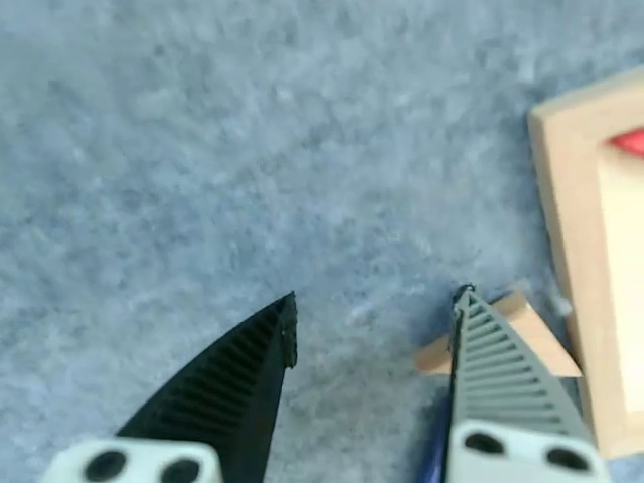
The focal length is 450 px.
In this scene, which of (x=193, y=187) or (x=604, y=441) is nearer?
(x=193, y=187)

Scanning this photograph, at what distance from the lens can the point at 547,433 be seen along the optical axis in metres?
0.075

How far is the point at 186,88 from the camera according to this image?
9.6cm

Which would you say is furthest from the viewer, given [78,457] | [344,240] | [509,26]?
[344,240]

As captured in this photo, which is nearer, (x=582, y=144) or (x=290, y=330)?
(x=582, y=144)

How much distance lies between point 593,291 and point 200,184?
99 mm

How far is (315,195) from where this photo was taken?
0.108 metres

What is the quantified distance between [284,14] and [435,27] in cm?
3.0

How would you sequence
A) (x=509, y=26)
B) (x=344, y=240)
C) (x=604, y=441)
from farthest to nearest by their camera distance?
(x=604, y=441) > (x=344, y=240) > (x=509, y=26)

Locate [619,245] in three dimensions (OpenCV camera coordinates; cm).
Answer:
(7.4, 0.1, 11.4)

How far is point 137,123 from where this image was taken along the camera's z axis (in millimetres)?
99

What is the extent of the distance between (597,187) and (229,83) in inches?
3.24

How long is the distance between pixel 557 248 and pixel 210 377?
85 millimetres

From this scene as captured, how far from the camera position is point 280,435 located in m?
0.148

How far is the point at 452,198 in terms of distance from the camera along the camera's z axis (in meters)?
0.109

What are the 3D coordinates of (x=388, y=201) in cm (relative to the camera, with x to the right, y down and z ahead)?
(1.6, -1.0, 10.9)

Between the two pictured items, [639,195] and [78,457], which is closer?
[78,457]

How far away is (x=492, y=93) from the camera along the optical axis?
0.320ft

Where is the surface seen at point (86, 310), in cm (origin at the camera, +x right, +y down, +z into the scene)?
(-6.3, 1.9, 12.2)

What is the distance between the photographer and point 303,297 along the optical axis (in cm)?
12.2

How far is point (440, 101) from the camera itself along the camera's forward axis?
0.098 meters

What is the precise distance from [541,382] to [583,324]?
4.1cm
